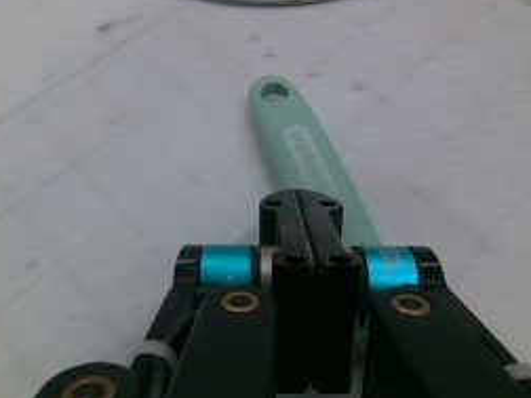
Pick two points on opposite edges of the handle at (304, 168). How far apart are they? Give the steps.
True span ≈ 1.8 cm
Endpoints: (275, 185), (334, 152)
Span in the image = sqrt((334 - 275)^2 + (185 - 152)^2) = 68 px
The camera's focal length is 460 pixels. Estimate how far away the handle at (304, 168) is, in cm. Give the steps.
Distance from the camera = focal length * true span / span in the image = 460 * 1.8 / 68 = 12.2 cm
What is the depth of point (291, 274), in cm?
7.3
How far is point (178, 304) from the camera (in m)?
0.08
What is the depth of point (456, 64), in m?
0.14
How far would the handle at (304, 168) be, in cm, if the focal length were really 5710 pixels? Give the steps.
Distance from the camera = focal length * true span / span in the image = 5710 * 1.8 / 68 = 151.1 cm
